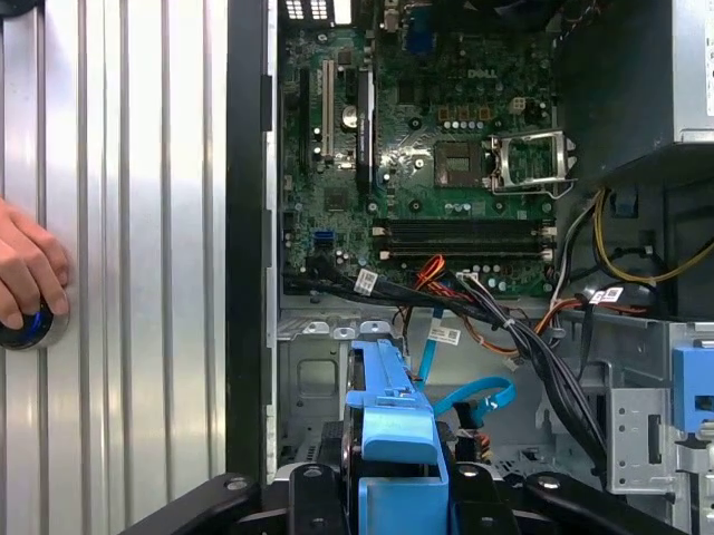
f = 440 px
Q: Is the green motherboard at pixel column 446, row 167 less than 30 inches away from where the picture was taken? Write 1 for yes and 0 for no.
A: 1
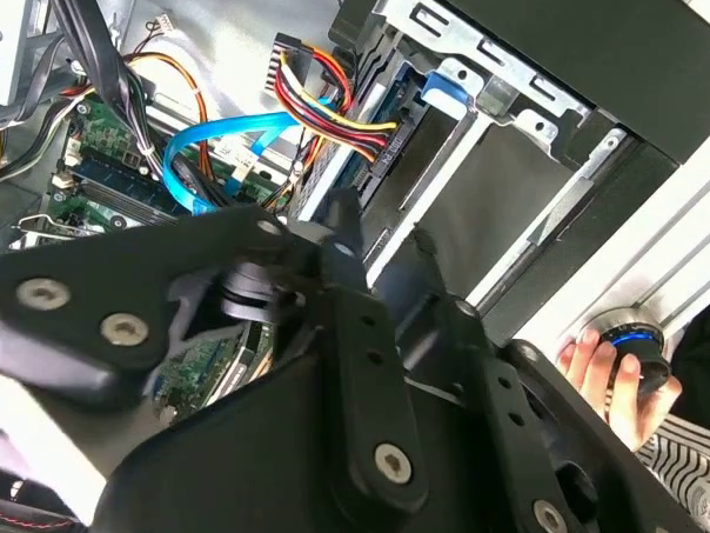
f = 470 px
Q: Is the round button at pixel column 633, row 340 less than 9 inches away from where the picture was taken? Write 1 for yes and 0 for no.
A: 0
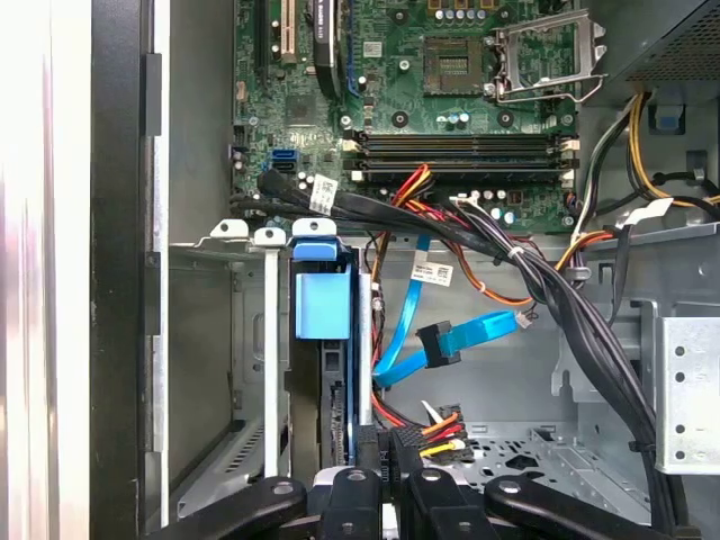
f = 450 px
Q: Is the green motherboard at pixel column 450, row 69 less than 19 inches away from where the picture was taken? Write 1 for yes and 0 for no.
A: 1
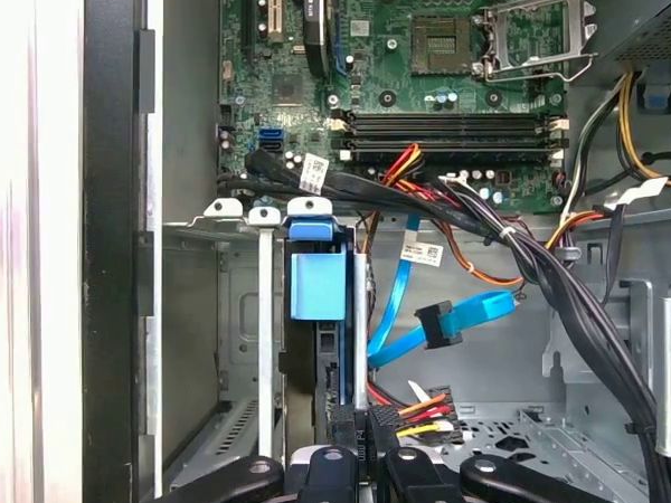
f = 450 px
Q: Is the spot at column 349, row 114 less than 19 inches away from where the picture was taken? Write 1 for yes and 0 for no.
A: 1
